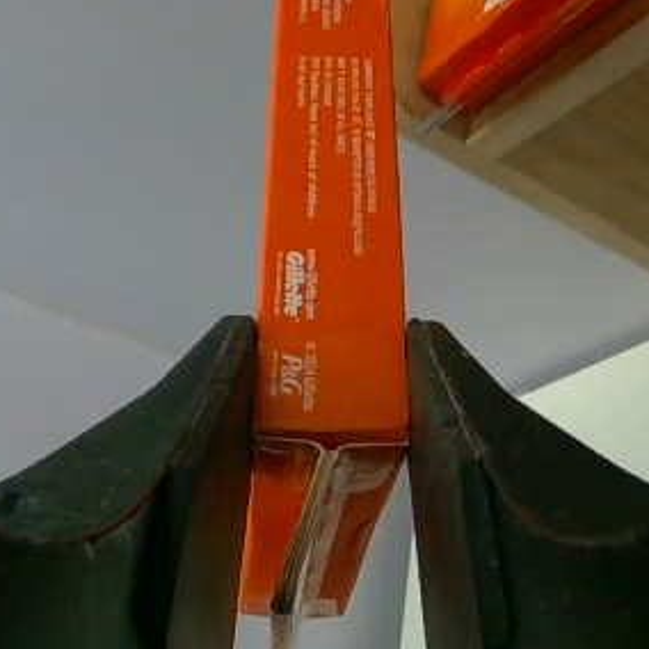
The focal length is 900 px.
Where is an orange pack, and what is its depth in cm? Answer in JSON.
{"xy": [330, 419], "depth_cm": 12.8}
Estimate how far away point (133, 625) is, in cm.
6.1
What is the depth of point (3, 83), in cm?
68.5
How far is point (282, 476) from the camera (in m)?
0.134
